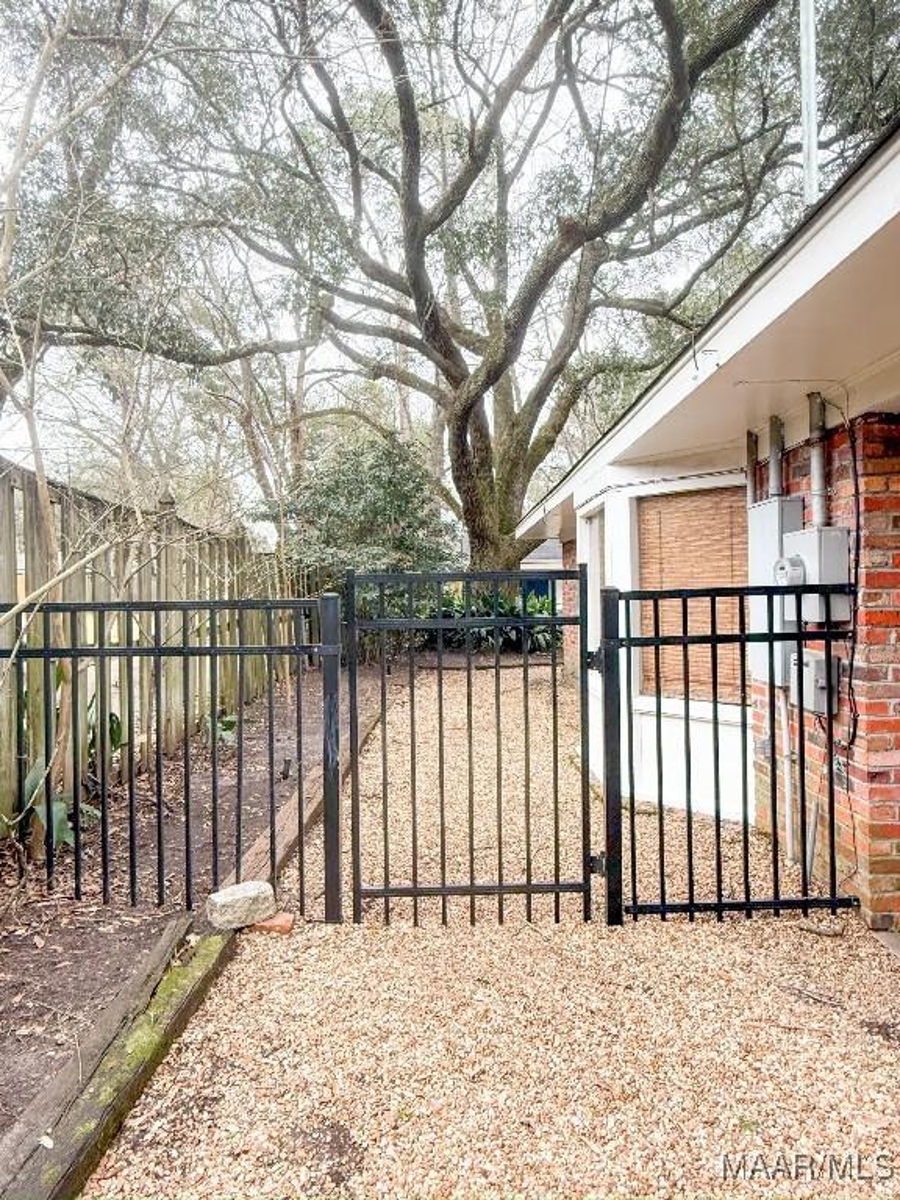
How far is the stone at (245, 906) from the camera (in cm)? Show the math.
Endpoints: (206, 914), (275, 897)
Physical span ≈ 29.2 cm
Span in the image = √((275 - 206)² + (914 - 897)²) = 71 px
Focal length ≈ 710 px
Distance from the camera = focal length × physical span / span in the image = 710 × 29.2 / 71 = 292.0 cm
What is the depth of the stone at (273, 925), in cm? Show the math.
Endpoints: (251, 925), (293, 929)
Physical span ≈ 17.3 cm
Span in the image = √((293 - 251)² + (929 - 925)²) = 42 px
Distance from the camera = focal length × physical span / span in the image = 710 × 17.3 / 42 = 292.5 cm
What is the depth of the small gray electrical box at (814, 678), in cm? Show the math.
Endpoints: (814, 650), (814, 715)
Physical span ≈ 29.7 cm
Span in the image = 715 - 650 = 65 px
Distance from the camera = focal length × physical span / span in the image = 710 × 29.7 / 65 = 324.4 cm
